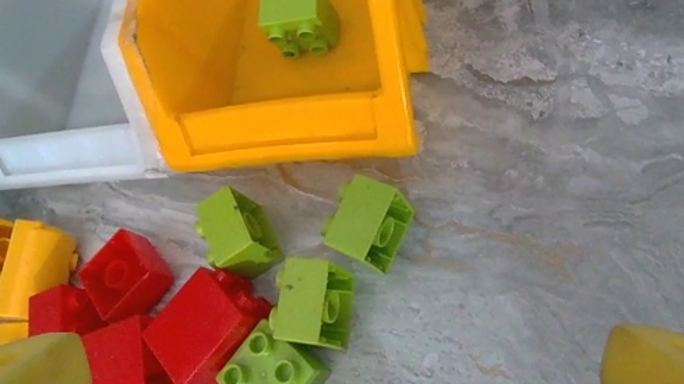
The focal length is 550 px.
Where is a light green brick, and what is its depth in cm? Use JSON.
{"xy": [233, 225], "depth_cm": 23.3}
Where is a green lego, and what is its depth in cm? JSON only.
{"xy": [271, 379], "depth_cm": 21.3}
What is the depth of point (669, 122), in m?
0.22
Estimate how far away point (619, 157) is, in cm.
21.9
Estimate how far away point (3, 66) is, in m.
0.30
